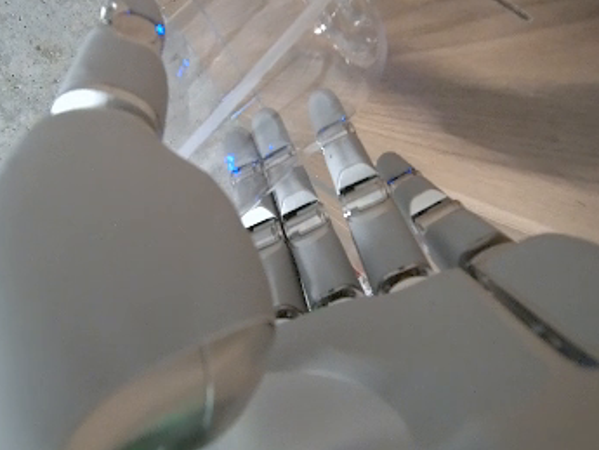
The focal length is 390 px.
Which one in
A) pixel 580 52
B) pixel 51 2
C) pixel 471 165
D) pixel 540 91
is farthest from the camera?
pixel 51 2

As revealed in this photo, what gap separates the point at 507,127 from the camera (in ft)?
0.564

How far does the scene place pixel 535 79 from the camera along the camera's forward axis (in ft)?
0.477

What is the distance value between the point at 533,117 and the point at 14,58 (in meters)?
0.676

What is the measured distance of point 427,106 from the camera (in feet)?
0.681

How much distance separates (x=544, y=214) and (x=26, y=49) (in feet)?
2.229

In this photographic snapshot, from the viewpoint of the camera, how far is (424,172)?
0.853 feet

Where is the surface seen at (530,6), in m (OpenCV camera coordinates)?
(0.072, -0.064, 0.128)

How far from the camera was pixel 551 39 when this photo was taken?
0.428 feet

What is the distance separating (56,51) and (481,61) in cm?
63.2

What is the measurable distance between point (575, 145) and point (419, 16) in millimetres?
75

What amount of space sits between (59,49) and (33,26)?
0.141 ft

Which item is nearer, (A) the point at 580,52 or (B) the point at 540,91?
(A) the point at 580,52

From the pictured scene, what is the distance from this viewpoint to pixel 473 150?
0.666ft

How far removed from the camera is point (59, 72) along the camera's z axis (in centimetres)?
56.6

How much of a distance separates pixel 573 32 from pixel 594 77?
15mm

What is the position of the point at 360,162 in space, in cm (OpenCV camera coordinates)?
(1.9, -1.9, 12.9)

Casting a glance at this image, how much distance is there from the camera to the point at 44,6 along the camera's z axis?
0.533m

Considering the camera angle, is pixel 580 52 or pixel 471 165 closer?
pixel 580 52

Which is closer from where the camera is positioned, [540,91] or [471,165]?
[540,91]

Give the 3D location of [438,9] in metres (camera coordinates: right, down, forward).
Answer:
(0.054, -0.079, 0.157)

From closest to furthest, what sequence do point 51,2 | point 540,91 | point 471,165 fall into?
1. point 540,91
2. point 471,165
3. point 51,2

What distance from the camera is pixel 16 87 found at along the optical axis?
548 millimetres
